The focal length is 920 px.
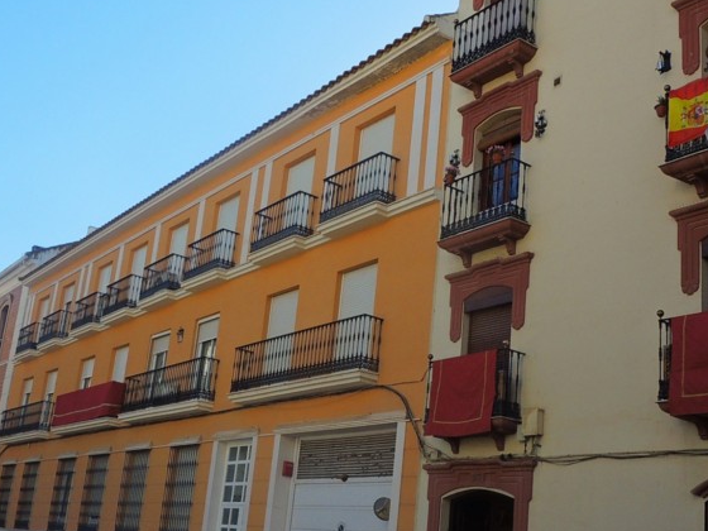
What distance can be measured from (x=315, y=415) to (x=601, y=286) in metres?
6.15

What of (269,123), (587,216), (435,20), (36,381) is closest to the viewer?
(587,216)

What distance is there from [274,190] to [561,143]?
8029 millimetres

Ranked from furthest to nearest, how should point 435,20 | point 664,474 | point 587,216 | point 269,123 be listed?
point 269,123
point 435,20
point 587,216
point 664,474

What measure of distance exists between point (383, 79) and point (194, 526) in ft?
31.5

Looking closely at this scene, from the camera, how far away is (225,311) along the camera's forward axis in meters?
19.9

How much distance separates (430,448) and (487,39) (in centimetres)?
640

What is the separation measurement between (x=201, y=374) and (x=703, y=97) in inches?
468

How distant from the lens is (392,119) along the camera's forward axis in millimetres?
16915

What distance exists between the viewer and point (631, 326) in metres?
11.1

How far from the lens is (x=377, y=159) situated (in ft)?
54.2

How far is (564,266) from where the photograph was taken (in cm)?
1235

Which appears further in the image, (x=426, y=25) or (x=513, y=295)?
(x=426, y=25)

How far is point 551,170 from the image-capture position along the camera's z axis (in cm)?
1304

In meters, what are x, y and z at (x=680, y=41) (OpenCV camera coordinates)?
(4.10, -2.81, 11.81)

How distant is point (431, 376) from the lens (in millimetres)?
13412

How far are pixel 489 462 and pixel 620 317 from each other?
2.67 m

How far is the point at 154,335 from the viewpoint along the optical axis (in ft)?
74.3

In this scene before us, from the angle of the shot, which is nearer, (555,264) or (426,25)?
(555,264)

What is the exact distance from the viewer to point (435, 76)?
16087mm

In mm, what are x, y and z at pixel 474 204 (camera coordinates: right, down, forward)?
(1850, -933, 14234)

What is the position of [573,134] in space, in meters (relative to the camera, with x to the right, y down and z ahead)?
(3.03, -1.80, 12.89)

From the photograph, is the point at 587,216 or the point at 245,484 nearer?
the point at 587,216
